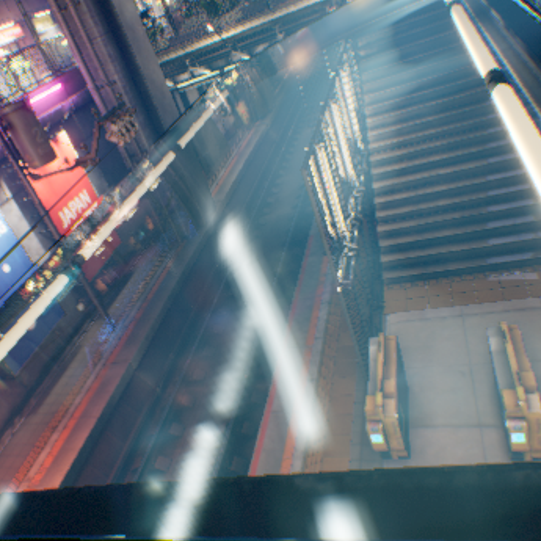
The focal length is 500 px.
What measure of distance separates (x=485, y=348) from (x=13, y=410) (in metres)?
11.8

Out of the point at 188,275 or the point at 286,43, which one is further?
the point at 188,275

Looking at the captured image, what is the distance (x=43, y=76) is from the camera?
3180 cm

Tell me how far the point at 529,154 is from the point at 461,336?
9.79m

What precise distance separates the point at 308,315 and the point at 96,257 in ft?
25.2

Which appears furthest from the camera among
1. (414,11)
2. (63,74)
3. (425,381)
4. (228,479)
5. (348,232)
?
(63,74)

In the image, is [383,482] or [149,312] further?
[149,312]

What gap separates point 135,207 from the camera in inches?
799

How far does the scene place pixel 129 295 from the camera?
56.4ft

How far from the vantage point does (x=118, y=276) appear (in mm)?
18402

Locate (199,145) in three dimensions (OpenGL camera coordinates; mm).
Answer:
(-3829, 6499, -25959)

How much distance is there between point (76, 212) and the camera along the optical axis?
15.7 metres

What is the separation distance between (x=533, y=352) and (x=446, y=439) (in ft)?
8.57

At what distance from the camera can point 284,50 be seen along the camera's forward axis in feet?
23.3

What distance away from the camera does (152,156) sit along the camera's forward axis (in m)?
5.07

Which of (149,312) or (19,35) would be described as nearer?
(149,312)

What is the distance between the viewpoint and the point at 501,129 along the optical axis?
44.2 feet

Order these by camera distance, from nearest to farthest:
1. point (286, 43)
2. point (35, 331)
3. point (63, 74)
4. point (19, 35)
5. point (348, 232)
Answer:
1. point (286, 43)
2. point (348, 232)
3. point (35, 331)
4. point (63, 74)
5. point (19, 35)

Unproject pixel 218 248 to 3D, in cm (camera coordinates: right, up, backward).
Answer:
(-223, 87, -2030)

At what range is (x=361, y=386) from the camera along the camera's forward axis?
10650 mm

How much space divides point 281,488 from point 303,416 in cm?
981

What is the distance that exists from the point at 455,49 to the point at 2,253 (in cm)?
1360

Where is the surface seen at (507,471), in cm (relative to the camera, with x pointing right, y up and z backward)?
(36, -31, -83)
